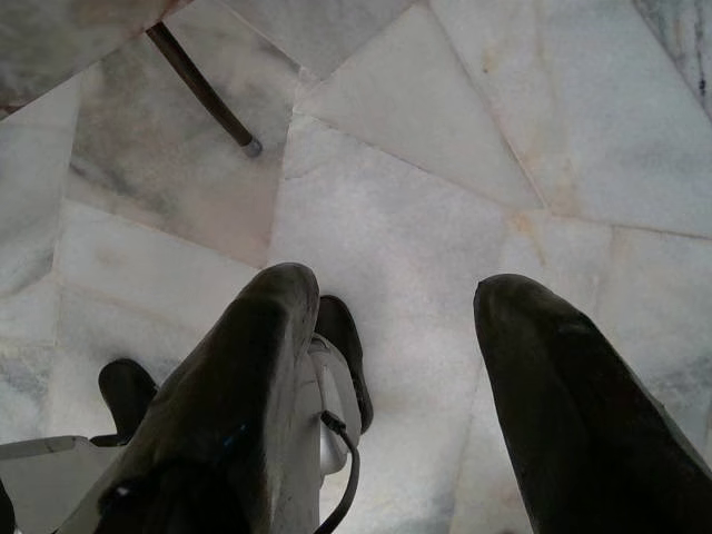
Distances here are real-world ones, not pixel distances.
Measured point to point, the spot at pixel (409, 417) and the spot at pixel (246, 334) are 62 cm apart.
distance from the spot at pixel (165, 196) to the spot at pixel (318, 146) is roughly 24 cm
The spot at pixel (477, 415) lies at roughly 63 cm from the camera.
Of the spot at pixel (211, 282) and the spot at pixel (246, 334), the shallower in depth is the spot at pixel (246, 334).
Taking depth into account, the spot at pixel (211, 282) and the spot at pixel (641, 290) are 61 cm apart.
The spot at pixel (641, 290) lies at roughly 63 cm from the camera.
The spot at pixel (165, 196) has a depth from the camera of 66 cm.
